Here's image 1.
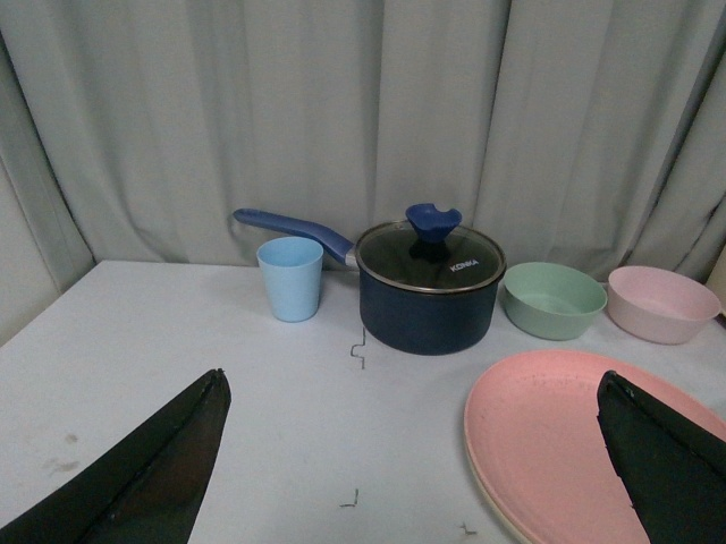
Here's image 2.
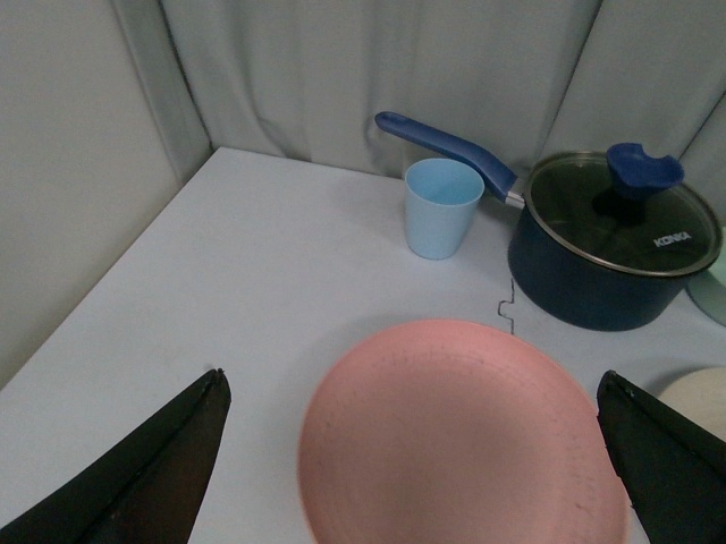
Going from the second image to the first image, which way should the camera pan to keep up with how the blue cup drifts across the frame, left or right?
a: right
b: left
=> b
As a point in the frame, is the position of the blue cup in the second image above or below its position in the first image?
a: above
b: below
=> a
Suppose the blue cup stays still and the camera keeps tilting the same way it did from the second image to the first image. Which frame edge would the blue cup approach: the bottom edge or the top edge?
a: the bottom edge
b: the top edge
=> a
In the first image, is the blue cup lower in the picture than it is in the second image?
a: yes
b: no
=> a
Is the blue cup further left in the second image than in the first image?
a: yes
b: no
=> b
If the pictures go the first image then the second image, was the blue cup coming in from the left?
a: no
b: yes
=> b
